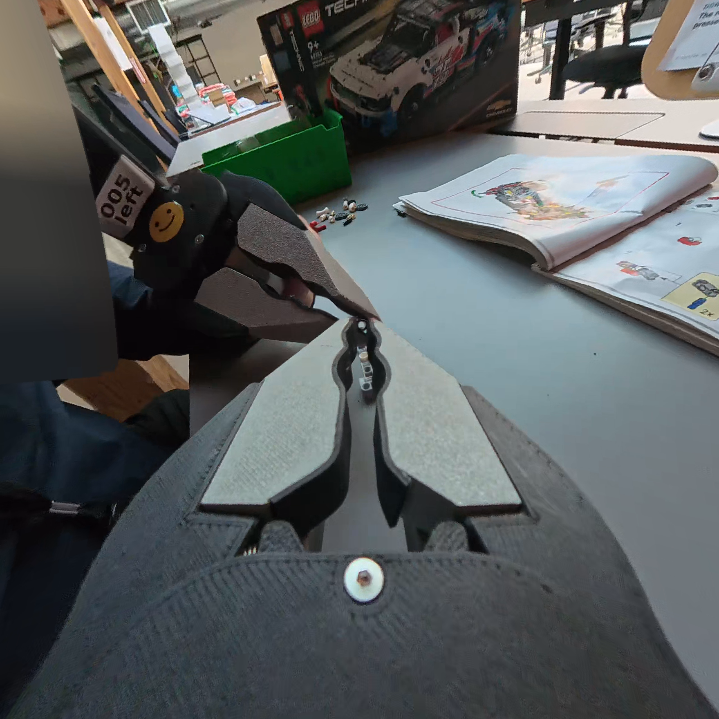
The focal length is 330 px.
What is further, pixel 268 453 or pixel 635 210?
pixel 635 210

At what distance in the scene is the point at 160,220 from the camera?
0.639ft

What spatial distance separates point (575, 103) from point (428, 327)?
0.64m

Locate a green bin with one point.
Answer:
(284, 156)

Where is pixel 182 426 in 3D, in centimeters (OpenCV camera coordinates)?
(-23.2, 8.8, 43.5)

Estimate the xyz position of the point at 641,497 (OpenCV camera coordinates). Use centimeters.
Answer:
(12.7, 6.2, 14.9)

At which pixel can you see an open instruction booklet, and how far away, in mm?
[565, 216], 304 mm

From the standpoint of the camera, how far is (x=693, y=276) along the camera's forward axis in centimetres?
21.5

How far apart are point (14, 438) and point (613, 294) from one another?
0.42 m

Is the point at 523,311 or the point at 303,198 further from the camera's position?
the point at 303,198

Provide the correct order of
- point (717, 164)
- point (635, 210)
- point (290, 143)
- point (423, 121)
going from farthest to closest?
point (423, 121) > point (290, 143) > point (717, 164) > point (635, 210)

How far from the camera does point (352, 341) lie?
0.12 metres

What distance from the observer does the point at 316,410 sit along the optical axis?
0.09 m

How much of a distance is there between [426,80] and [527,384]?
697 mm

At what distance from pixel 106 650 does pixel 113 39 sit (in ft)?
19.86

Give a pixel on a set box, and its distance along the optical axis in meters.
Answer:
(395, 46), 0.597 meters

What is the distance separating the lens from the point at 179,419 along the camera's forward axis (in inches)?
17.52

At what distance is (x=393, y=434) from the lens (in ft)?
0.26

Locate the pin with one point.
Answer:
[361, 324]

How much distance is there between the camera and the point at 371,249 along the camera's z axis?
397 millimetres

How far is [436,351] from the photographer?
248 millimetres

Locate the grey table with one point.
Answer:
[522,386]
